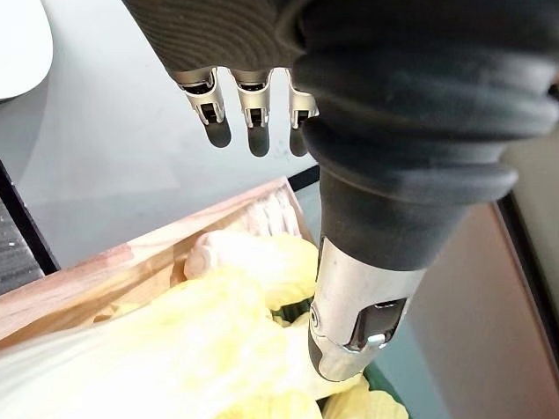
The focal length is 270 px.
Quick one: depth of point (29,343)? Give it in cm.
10.0 cm
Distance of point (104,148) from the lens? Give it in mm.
632 mm
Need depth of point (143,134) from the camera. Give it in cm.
62.4 cm
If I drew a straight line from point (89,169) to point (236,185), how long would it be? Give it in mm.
350 mm
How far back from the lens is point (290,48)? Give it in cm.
6.9 cm
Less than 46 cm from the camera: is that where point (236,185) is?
No
